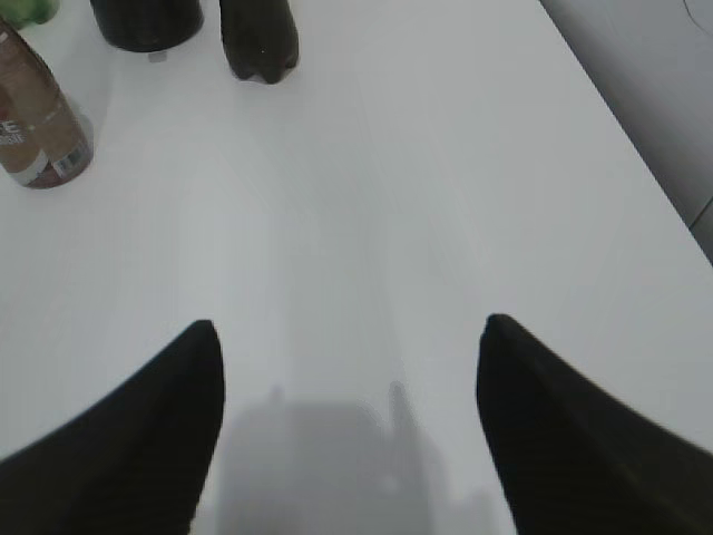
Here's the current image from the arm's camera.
Distance (the surface at (438, 428), the coffee @ (39, 117)) - 0.290 m.
camera range to the coffee @ (39, 117) - 0.329 m.
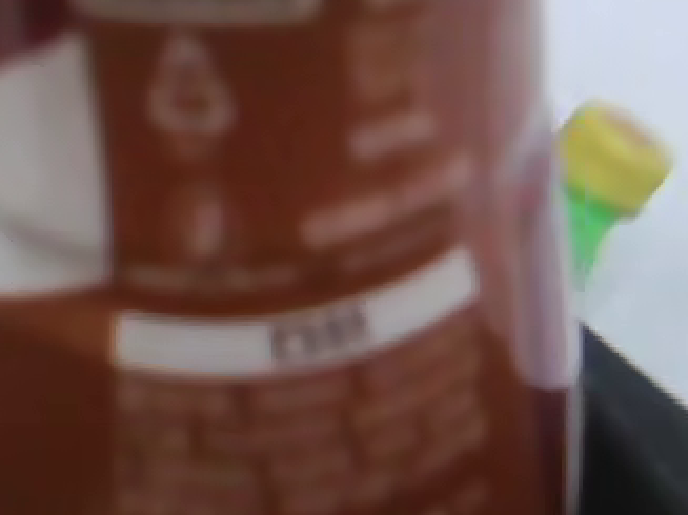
Distance (the surface at (461, 459), the surface at (270, 476)) - 0.016 m.
camera range to the surface at (670, 53) - 0.524 m.
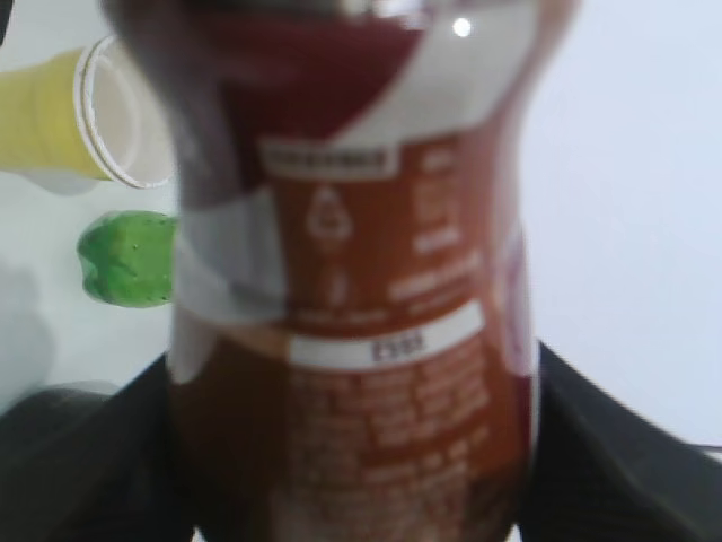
Distance (the surface at (588, 128), the surface at (636, 128)) - 0.042 m.
camera range to the surface at (588, 128) - 0.523 m.
